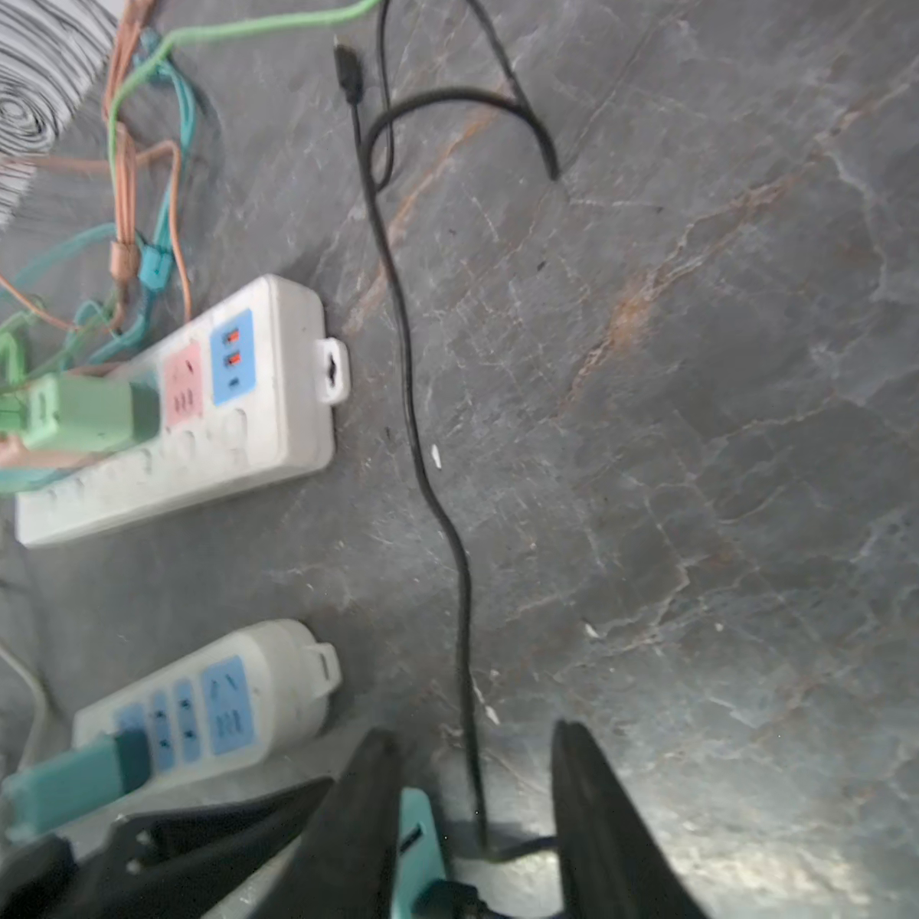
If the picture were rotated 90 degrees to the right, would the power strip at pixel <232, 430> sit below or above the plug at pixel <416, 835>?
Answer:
Above.
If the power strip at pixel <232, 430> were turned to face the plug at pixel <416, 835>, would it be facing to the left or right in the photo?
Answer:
Right.
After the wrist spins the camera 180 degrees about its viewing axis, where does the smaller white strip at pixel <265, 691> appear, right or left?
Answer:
Right.
